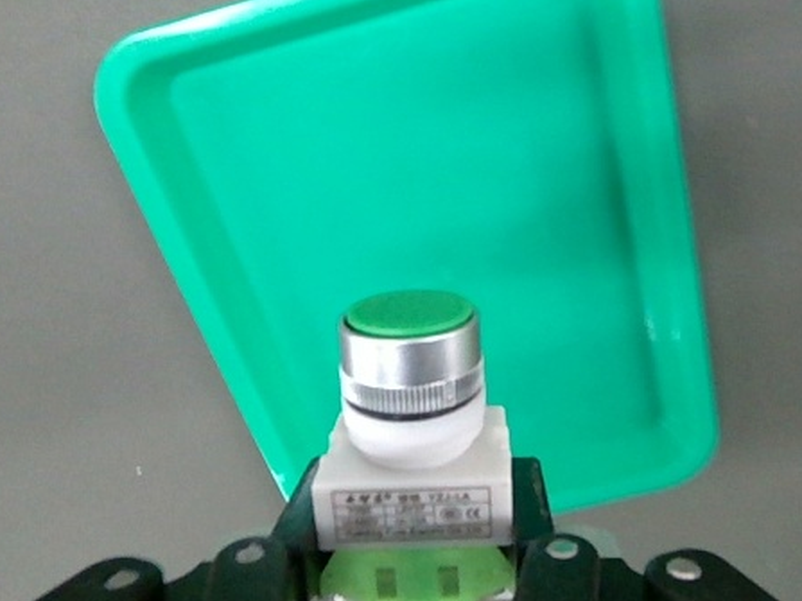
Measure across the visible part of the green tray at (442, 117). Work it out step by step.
True size ≈ 26.1 cm
Opposite edges: (194, 316), (684, 178)
Apparent size = √((684 - 194)² + (316 - 178)²) = 509 px
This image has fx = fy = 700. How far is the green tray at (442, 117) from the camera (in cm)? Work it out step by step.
Depth = focal length × true size / apparent size = 700 × 26.1 / 509 = 35.9 cm
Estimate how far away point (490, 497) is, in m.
0.132
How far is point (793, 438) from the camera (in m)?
0.452
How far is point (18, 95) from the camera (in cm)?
34.4
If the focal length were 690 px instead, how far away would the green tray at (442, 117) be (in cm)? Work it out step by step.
Depth = focal length × true size / apparent size = 690 × 26.1 / 509 = 35.4 cm
